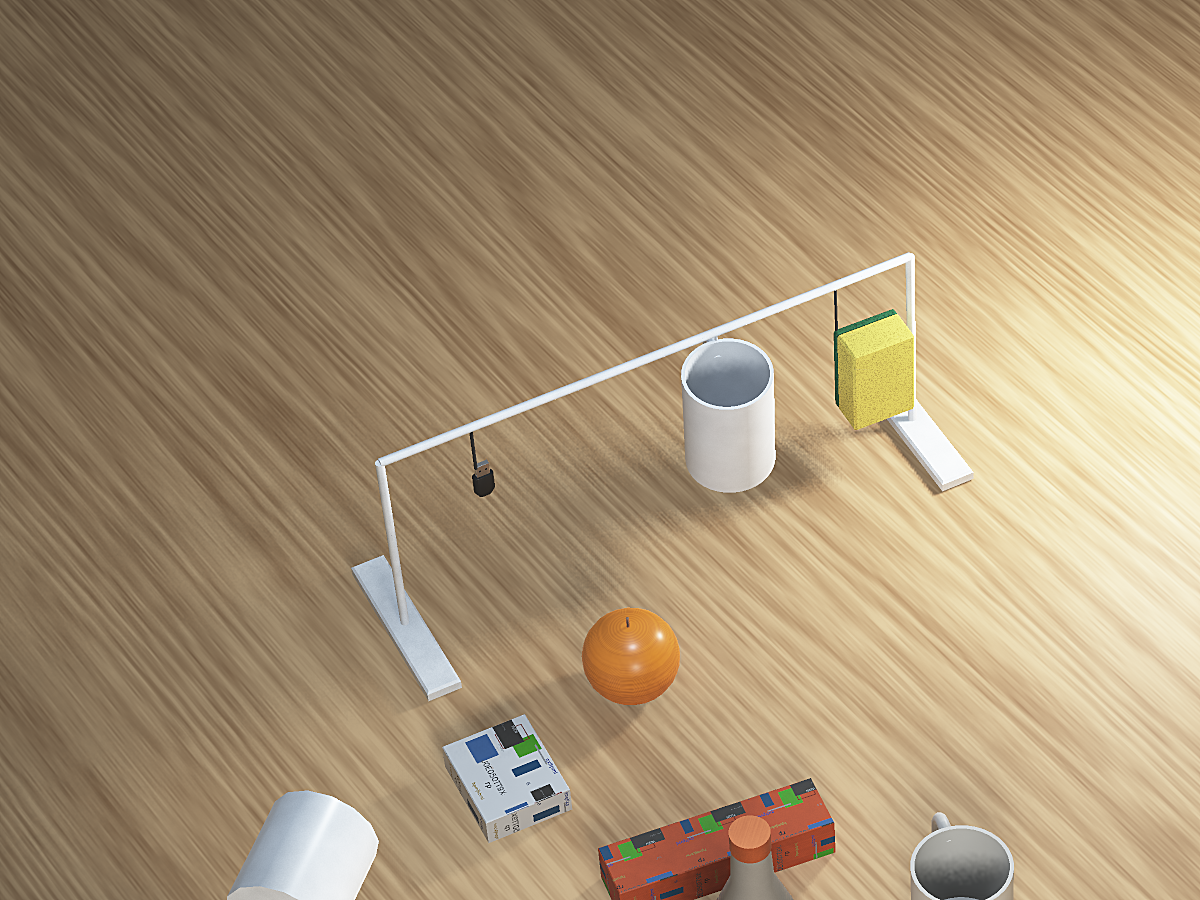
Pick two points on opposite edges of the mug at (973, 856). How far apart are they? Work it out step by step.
Real size ≈ 7.4 cm
Endpoints: (912, 856), (1011, 856)
Size in the image = 1011 − 912 = 99 px
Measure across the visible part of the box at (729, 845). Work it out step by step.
Real size ≈ 18.3 cm
Endpoints: (606, 886), (828, 813)
Size in the image = √((828 − 606)² + (886 − 813)²) = 234 px
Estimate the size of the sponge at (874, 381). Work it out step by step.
Real size ≈ 9.4 cm
Endpoints: (874, 316), (874, 422)
Size in the image = 422 − 316 = 106 px
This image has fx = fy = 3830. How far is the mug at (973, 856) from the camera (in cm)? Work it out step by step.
Distance from the camera = focal length × real size / size in the image = 3830 × 7.4 / 99 = 286.3 cm
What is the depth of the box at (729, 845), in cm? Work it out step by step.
Distance from the camera = focal length × real size / size in the image = 3830 × 18.3 / 234 = 299.5 cm
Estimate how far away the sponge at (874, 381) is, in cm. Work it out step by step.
Distance from the camera = focal length × real size / size in the image = 3830 × 9.4 / 106 = 339.6 cm
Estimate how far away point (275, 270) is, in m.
3.50
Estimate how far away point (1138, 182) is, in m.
3.50
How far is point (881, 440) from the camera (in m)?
3.30
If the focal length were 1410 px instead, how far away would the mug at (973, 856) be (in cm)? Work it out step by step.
Distance from the camera = focal length × real size / size in the image = 1410 × 7.4 / 99 = 105.4 cm
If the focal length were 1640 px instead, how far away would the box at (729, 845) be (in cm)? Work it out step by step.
Distance from the camera = focal length × real size / size in the image = 1640 × 18.3 / 234 = 128.3 cm
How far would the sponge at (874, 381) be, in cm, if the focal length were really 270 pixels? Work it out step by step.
Distance from the camera = focal length × real size / size in the image = 270 × 9.4 / 106 = 23.9 cm
